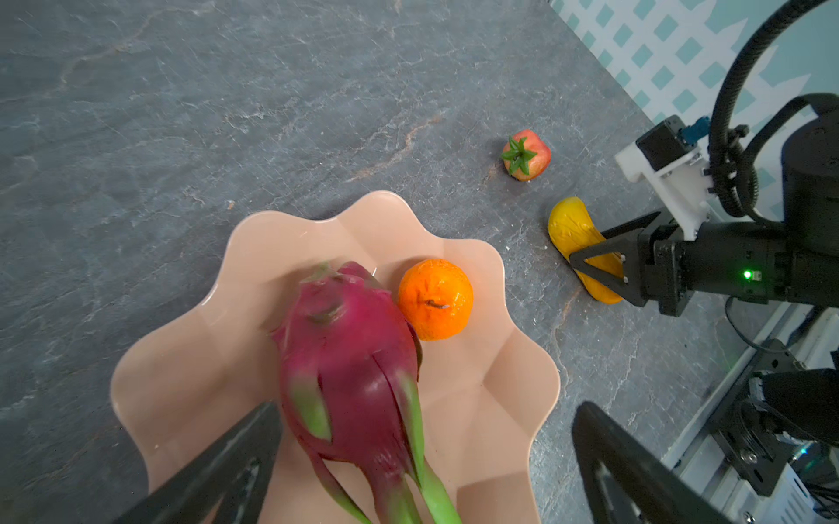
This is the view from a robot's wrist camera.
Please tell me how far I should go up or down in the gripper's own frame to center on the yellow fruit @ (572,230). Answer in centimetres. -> Down: 3.7cm
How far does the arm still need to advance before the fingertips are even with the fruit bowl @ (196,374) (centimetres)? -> 6.2cm
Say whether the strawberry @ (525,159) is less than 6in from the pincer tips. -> Nope
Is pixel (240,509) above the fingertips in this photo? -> Nope
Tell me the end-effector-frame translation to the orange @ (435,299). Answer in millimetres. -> Right: 10mm / down: 34mm / forward: 113mm
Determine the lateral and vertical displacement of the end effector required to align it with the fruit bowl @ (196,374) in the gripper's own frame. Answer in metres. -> Left: 0.130m / down: 0.047m
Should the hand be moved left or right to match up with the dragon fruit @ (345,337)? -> Left
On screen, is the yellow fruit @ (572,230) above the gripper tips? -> Yep
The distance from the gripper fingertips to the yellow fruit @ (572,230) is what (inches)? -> 11.6in
